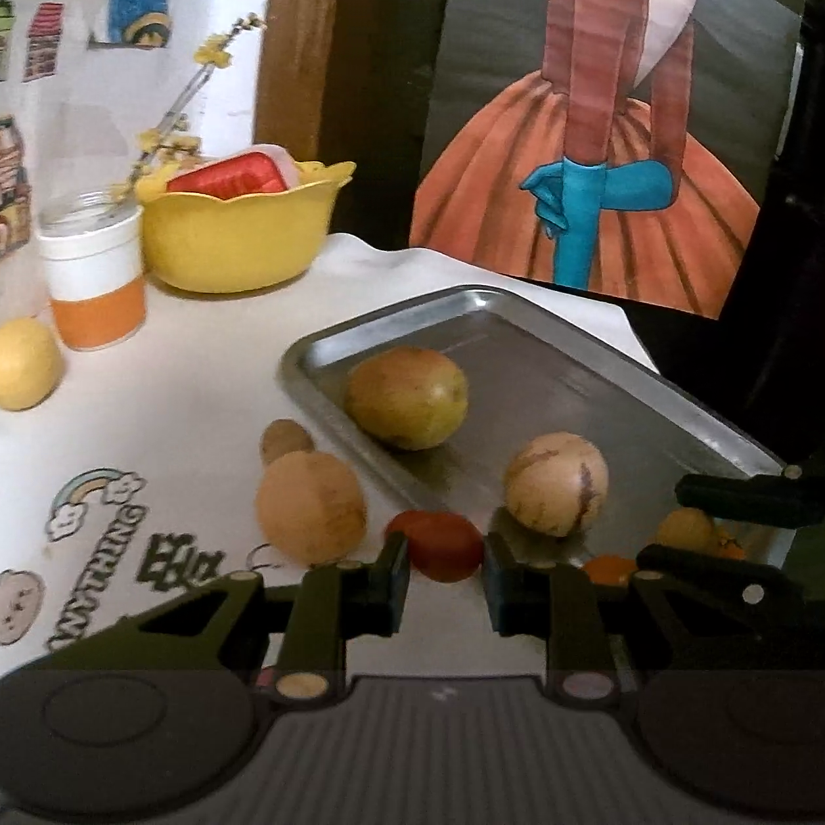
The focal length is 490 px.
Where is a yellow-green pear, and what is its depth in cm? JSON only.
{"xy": [406, 397], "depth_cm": 22.3}
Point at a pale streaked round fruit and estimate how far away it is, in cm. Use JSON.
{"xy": [556, 484], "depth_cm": 19.9}
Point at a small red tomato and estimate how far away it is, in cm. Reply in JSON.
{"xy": [439, 544], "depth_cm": 14.9}
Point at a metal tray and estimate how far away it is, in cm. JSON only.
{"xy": [625, 392], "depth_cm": 31.9}
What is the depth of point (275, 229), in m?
0.33
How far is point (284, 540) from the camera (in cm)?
17.4
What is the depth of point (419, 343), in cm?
33.9
